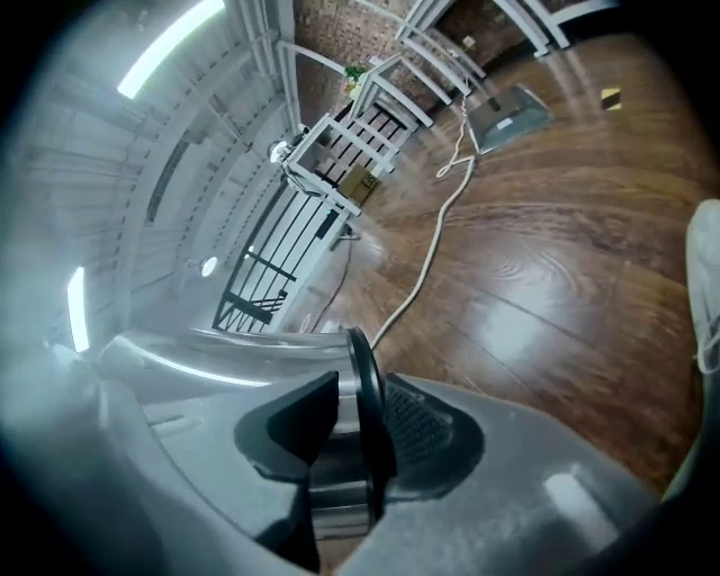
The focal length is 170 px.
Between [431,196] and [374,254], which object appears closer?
[431,196]

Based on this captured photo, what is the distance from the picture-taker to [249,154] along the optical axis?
10.449ft

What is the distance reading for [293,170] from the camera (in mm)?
1201

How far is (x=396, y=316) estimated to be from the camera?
13.26 inches

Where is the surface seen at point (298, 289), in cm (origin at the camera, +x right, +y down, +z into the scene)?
(-96.6, 1.6, 246.3)

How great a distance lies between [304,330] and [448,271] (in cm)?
80.1

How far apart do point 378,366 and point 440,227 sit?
0.33m

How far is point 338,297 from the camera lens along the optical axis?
0.70 m

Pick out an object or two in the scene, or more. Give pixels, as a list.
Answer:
- steel wall (224,351)

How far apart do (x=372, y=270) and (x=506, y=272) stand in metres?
0.40

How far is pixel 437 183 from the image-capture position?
48.1 cm

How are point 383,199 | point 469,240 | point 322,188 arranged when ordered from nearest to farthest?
point 469,240, point 383,199, point 322,188

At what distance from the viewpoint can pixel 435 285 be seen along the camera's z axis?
0.30 m

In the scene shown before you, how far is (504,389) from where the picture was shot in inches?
5.10

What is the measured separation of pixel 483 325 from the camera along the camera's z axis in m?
0.19

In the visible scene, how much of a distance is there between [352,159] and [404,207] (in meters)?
2.06

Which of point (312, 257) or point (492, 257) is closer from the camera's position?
point (492, 257)

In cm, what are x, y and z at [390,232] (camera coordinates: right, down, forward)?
(10.4, -20.7, 60.0)
